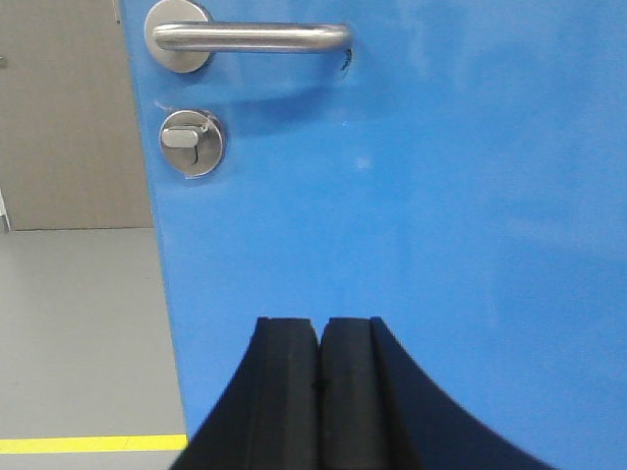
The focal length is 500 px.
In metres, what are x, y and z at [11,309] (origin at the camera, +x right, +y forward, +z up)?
(-1.285, 2.185, -0.318)

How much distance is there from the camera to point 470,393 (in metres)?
0.48

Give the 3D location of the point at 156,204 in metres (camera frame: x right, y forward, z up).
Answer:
(-0.133, 0.430, 0.026)

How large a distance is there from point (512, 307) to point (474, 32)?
0.23 meters

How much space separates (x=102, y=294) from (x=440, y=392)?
7.864 ft

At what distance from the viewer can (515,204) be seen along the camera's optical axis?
0.40 meters

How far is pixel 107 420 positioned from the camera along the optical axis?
151.5 centimetres

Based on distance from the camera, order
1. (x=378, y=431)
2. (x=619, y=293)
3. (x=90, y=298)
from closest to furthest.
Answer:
(x=378, y=431), (x=619, y=293), (x=90, y=298)

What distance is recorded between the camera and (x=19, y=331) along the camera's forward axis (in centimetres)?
202.1

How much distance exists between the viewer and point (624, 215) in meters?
0.40

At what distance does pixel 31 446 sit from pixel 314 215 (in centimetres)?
141.9

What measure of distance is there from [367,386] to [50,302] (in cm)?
243.9

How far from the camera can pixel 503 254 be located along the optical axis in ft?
1.38

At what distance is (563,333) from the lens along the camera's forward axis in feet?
1.46

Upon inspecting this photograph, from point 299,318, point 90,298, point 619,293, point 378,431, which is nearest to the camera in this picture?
point 378,431

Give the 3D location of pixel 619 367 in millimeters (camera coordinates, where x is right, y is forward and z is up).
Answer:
(272, 452, -118)

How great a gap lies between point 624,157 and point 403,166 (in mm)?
164

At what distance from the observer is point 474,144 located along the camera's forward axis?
38.5cm

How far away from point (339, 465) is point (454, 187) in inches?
13.69

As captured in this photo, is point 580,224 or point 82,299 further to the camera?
point 82,299

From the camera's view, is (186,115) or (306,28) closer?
(306,28)

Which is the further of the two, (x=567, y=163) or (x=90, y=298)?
(x=90, y=298)

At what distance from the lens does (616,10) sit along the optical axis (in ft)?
1.12
